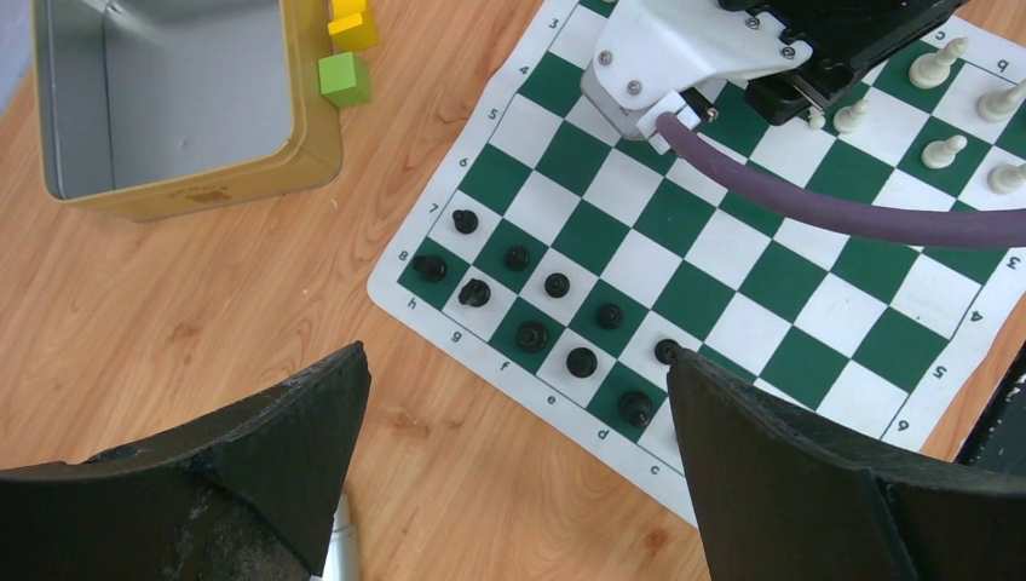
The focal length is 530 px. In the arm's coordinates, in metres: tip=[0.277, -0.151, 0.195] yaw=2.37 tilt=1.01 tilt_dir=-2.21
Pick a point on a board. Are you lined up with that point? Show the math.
Board: at (853, 321)
Where the gripper would land, going straight down: (576, 355)
Offset right in the picture: about 0.160 m
Offset up in the picture: about 0.020 m
Picture right, in the arm's axes = (cos(yaw), sin(yaw)) = (cos(2.37), sin(2.37)) = (-0.717, 0.697)
Picture up, in the arm's axes = (-sin(yaw), cos(yaw)) = (-0.697, -0.717)
Move = offset right * picture right + offset up * picture up = 0.160 * (-0.717, 0.697) + 0.020 * (-0.697, -0.717) = (-0.129, 0.097) m
Goal = tip + move = (0.277, -0.151) + (-0.129, 0.097) = (0.148, -0.054) m
Distance to move = sqrt((-0.129)^2 + 0.097^2) = 0.161 m
Lined up (within 0.02 m)? 0.161 >= 0.02, so no
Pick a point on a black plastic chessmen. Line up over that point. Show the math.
Black plastic chessmen: at (582, 362)
Where the gripper would land, going straight down: (576, 355)
Offset right in the picture: about 0.003 m
Offset up in the picture: about -0.004 m
Picture right, in the arm's axes = (cos(yaw), sin(yaw)) = (cos(2.37), sin(2.37)) = (-0.717, 0.697)
Picture up, in the arm's axes = (-sin(yaw), cos(yaw)) = (-0.697, -0.717)
Move = offset right * picture right + offset up * picture up = 0.003 * (-0.717, 0.697) + (-0.004) * (-0.697, -0.717) = (0.001, 0.005) m
Goal = tip + move = (0.277, -0.151) + (0.001, 0.005) = (0.278, -0.146) m
Distance to move = sqrt(0.001^2 + 0.005^2) = 0.005 m
Lined up to begin with (within 0.02 m)? 0.005 < 0.02, so yes
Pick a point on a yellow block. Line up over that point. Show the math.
Yellow block: at (351, 27)
Where the gripper would land, going straight down: (576, 355)
Offset right in the picture: about -0.146 m
Offset up in the picture: about 0.216 m
Picture right, in the arm's axes = (cos(yaw), sin(yaw)) = (cos(2.37), sin(2.37)) = (-0.717, 0.697)
Picture up, in the arm's axes = (-sin(yaw), cos(yaw)) = (-0.697, -0.717)
Move = offset right * picture right + offset up * picture up = -0.146 * (-0.717, 0.697) + 0.216 * (-0.697, -0.717) = (-0.046, -0.257) m
Goal = tip + move = (0.277, -0.151) + (-0.046, -0.257) = (0.231, -0.408) m
Distance to move = sqrt((-0.046)^2 + (-0.257)^2) = 0.261 m
Lined up to begin with (within 0.02 m)? 0.261 >= 0.02, so no
